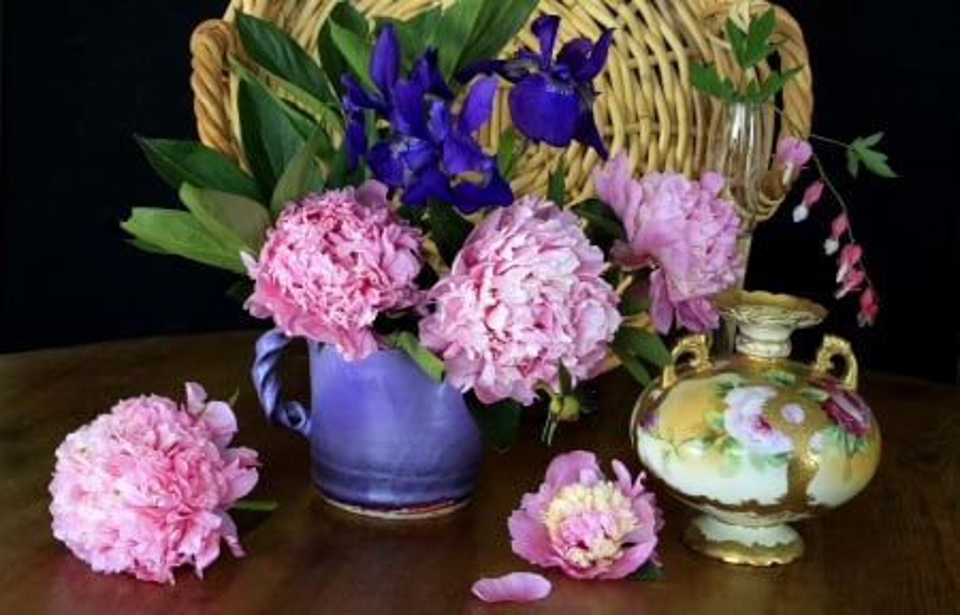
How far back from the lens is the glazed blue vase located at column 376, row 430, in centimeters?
roughly 138 cm
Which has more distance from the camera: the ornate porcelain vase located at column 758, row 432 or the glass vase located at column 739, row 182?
the glass vase
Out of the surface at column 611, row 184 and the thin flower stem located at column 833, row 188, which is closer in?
the surface at column 611, row 184
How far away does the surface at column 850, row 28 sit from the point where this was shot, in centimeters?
roughly 234 cm
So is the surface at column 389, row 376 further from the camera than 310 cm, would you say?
nope
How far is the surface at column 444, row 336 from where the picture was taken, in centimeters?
roughly 127 cm
